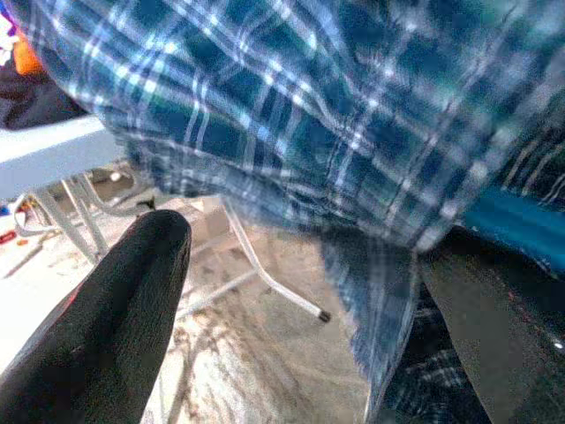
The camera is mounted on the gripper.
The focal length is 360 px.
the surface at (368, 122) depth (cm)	6.7
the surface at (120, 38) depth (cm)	8.7
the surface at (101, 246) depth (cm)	83.7
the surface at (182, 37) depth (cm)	7.9
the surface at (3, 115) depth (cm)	43.1
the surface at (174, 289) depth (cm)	8.6
